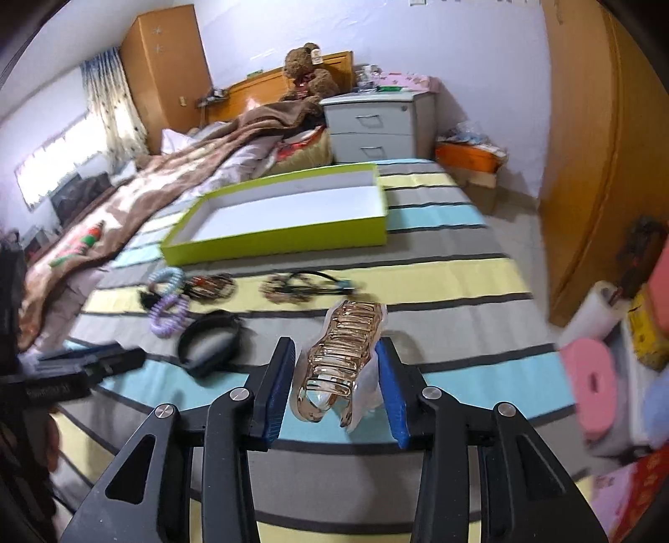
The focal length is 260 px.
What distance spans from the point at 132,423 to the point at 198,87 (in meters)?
2.502

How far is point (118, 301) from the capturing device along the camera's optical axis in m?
0.263

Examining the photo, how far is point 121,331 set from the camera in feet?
0.730

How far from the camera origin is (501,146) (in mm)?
976

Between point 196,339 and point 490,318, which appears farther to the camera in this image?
point 196,339

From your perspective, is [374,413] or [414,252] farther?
[414,252]

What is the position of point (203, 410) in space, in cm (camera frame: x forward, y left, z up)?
(7.1, 4.3, -4.3)

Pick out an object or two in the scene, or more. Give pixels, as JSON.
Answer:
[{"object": "paper roll", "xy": [594, 313]}, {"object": "wooden wardrobe", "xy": [586, 167]}, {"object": "brown blanket", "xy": [167, 184]}]

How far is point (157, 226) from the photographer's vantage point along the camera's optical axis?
16.08 inches

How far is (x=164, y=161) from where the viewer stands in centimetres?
125.8

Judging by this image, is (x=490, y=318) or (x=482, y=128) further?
(x=482, y=128)

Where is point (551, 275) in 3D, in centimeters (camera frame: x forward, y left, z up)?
(68.7, -79.8, 2.2)

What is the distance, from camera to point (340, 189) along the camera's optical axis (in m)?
0.351

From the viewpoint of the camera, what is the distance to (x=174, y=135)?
1.536 meters

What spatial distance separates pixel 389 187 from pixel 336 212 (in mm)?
96

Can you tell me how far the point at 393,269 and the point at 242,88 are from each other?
2.033 metres

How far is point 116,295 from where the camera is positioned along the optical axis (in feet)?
0.905

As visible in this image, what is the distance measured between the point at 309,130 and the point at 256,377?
1.207m
